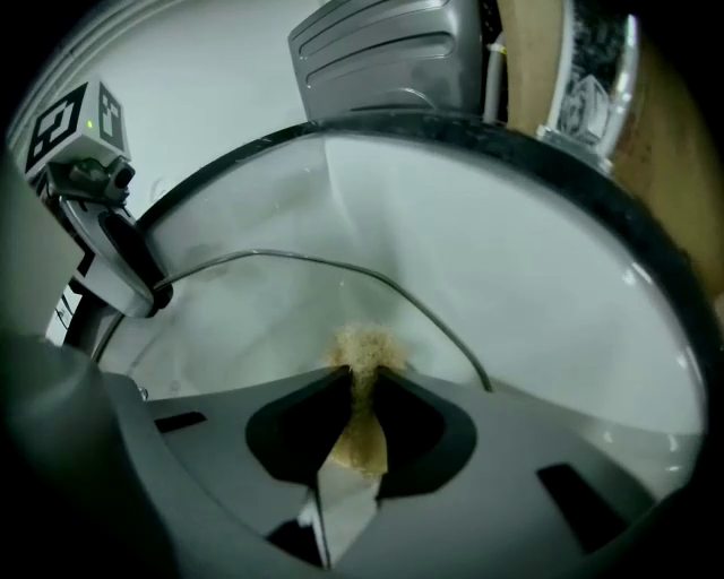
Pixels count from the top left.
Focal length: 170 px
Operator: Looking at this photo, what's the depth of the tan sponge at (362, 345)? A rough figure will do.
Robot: Approx. 12 centimetres.
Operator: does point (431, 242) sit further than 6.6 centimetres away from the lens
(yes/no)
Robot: Yes.
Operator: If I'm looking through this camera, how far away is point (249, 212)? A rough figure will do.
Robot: Approx. 16 centimetres.
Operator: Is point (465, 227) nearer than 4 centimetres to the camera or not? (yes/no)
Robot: No.
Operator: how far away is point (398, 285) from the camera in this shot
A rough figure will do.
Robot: Approx. 17 centimetres.
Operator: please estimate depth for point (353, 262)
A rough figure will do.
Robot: Approx. 19 centimetres.
